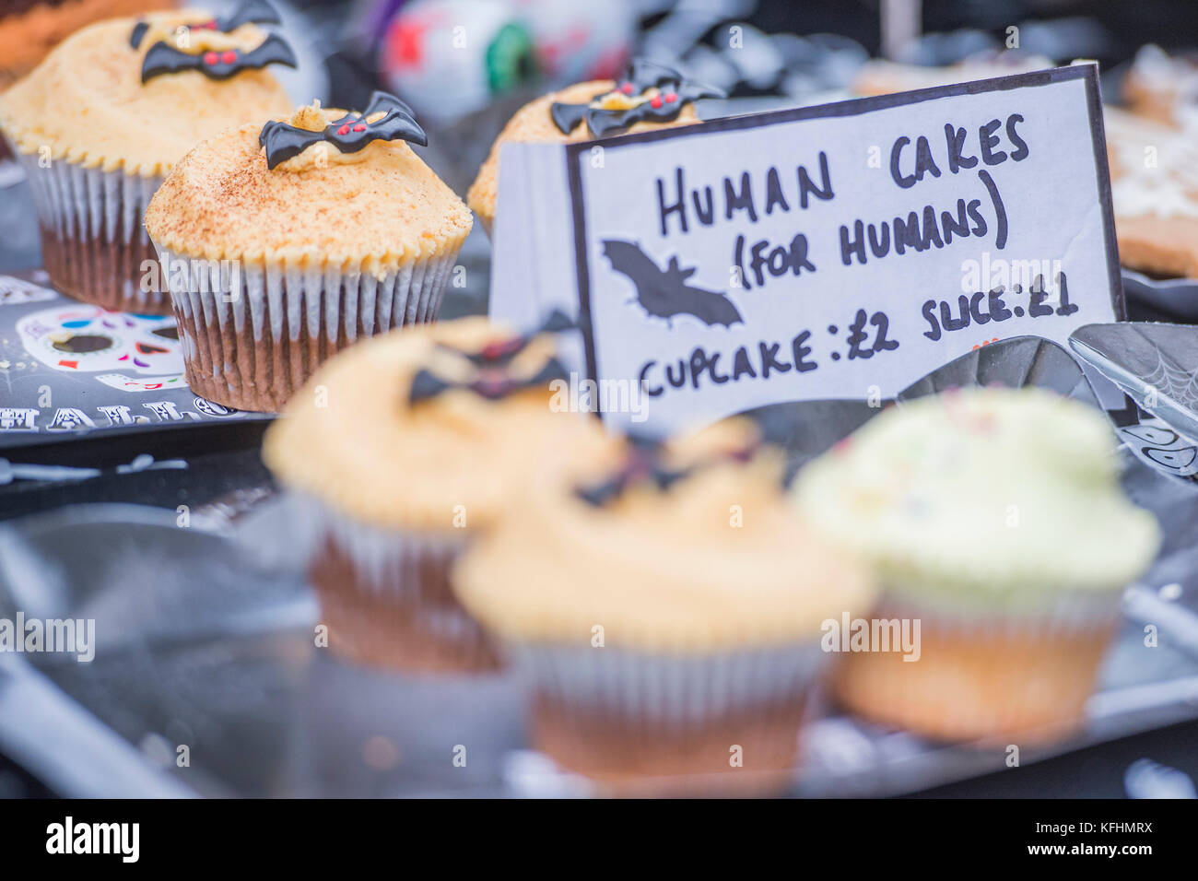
- From the image, estimate how long the green frosting cupcake at 983,502 really is.
A) 32 mm
B) 63 mm
- B
- The cupcake at 663,613 less wide than 30 mm?
A) Yes
B) No
- B
- The white cardboard sign at 817,242 length?
A) 247 mm
B) 76 mm
C) 137 mm
- C
- Find the depth of the cupcake at 663,613.
A) 285 mm
B) 155 mm
- A
- Need to know the nearer one: the white cardboard sign at 817,242 or the fondant bat topper at 651,469.
A) the fondant bat topper
B) the white cardboard sign
- A
